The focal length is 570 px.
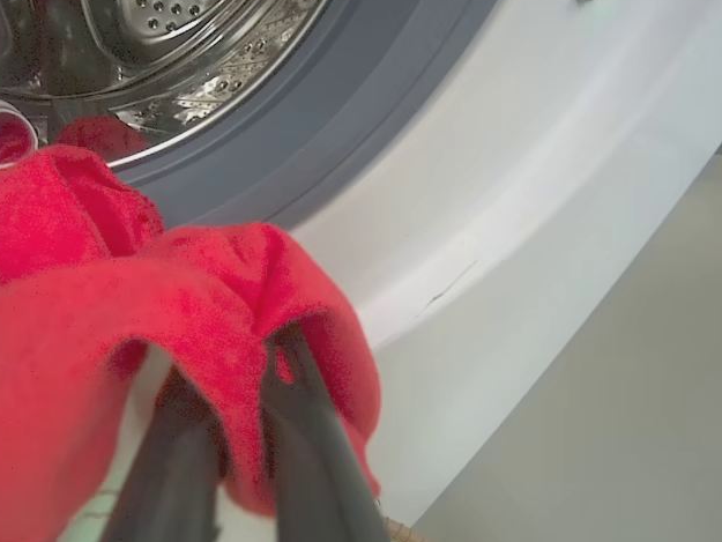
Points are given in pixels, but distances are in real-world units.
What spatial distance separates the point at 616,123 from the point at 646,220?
0.208ft

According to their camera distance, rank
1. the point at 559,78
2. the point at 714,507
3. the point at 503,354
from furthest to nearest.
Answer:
1. the point at 714,507
2. the point at 503,354
3. the point at 559,78

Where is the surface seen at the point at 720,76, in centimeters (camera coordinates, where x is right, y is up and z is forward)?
(12.9, 7.1, 22.4)

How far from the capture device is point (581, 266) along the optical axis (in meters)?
0.28

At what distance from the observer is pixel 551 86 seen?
21.7 centimetres

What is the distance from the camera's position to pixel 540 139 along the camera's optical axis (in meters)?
0.23

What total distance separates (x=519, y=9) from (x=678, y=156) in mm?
103

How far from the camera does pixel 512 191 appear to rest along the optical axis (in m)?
0.24

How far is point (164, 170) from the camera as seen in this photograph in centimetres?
23.5

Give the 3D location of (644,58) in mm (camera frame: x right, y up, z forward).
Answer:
(99, 76, 216)

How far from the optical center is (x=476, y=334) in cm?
29.2

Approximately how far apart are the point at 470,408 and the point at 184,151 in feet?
0.73

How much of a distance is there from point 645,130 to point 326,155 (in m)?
0.12

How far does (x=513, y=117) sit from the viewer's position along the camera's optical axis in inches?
8.74

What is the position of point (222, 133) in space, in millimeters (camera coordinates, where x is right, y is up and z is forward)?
(-59, 59, 235)

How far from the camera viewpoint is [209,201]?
0.22 metres

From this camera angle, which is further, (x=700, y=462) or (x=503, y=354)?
(x=700, y=462)

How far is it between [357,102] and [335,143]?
0.053 feet

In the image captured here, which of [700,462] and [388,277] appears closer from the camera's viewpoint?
[388,277]

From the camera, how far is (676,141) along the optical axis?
0.24 metres

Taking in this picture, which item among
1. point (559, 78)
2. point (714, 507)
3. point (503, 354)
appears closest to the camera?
point (559, 78)
